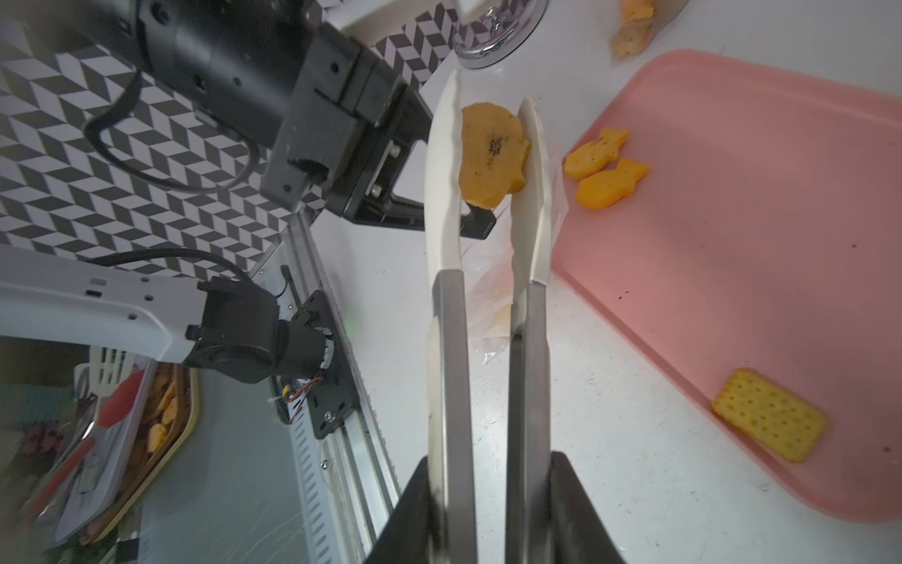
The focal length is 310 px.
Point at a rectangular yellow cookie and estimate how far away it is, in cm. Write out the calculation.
Pixel: (768, 414)
Endpoints: (754, 437), (785, 390)
Apparent size = √((785 − 754)² + (437 − 390)²) = 56 px
Actual size ≈ 3.2 cm
Distance = focal length × actual size / apparent size = 310 × 3.2 / 56 = 17.7 cm
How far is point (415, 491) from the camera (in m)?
0.078
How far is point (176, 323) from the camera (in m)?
0.271
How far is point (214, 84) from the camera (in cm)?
13.4
